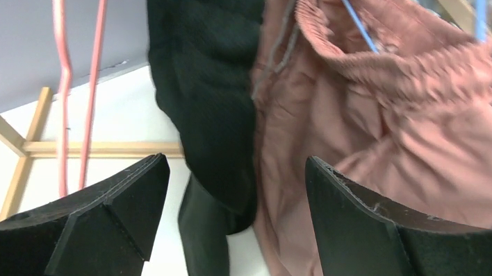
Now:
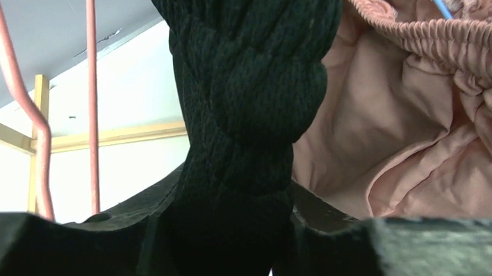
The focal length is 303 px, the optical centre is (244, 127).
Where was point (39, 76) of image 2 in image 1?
[45, 88]
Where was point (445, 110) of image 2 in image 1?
[375, 125]
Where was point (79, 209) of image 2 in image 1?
hidden
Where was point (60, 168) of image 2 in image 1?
[46, 175]
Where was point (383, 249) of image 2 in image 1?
on the gripper
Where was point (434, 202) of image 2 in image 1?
hidden
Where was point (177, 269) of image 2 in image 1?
on the gripper
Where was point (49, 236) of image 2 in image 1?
on the gripper
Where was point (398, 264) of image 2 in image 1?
on the gripper
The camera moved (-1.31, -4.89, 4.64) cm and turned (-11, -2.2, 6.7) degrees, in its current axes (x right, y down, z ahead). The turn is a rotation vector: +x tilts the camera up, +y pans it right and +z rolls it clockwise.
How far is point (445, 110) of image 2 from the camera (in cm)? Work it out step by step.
Same point in image 1: (375, 125)
Lens distortion: small
Corrected for the turn = (375, 125) rotated by (11, 2.2, -6.7) degrees = (388, 49)
Disparity in y = 49 - 110 = -61 px
Pixels from centre = 49 - 127 = -78 px
Depth = (focal length · move down - pixels from centre · move ahead) / disparity = (303 · (-4.89) - (-78) · 4.64) / (-61) = (-1481.67 - (-361.92)) / (-61) = -1119.75 / (-61) = 18.4 cm
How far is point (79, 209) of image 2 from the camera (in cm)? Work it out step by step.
Same point in image 1: hidden, so can't triangulate
Estimated depth ≈ 47.6 cm
